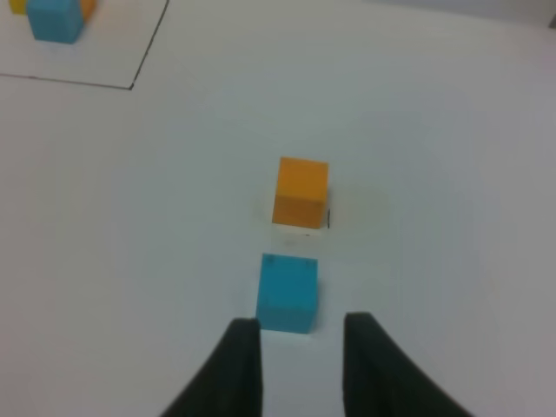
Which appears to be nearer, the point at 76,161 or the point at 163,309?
the point at 163,309

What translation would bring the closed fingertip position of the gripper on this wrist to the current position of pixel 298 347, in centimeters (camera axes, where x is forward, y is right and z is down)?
(25.5, 1.1, 6.8)

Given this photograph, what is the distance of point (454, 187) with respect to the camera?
489 millimetres

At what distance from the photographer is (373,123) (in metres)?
0.533

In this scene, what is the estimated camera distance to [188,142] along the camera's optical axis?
1.608 feet

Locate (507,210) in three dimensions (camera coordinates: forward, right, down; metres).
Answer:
(0.478, 0.204, 0.001)

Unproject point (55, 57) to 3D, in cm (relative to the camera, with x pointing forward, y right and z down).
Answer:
(54.3, -22.8, -15.4)

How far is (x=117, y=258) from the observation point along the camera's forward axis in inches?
15.95

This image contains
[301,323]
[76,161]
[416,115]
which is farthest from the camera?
[416,115]

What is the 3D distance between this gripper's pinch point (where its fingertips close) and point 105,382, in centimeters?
4.2

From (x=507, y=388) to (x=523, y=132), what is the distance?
511 millimetres

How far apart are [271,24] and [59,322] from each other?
1.358 feet

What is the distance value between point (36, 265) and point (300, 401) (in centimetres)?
21.5

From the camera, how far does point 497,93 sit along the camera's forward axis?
0.585 metres

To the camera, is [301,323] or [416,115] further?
[416,115]

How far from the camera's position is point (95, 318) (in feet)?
1.224

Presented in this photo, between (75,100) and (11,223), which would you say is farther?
(75,100)

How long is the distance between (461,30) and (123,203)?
0.467 meters

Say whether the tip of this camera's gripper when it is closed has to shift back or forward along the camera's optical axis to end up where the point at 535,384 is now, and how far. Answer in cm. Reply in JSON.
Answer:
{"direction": "back", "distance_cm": 3.5}

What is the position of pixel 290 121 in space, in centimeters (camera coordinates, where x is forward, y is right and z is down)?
(52.3, 1.0, -8.7)

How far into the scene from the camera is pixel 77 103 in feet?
1.659

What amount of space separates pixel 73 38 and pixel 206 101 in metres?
0.163

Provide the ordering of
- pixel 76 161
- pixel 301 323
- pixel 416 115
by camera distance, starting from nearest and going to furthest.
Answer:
1. pixel 301 323
2. pixel 76 161
3. pixel 416 115

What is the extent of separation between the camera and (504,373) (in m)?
0.096

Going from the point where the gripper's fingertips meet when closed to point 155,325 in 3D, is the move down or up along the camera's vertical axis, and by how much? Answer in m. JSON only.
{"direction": "down", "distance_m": 0.052}

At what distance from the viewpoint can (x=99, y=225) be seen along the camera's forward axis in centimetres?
42.2

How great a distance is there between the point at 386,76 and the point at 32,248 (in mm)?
395
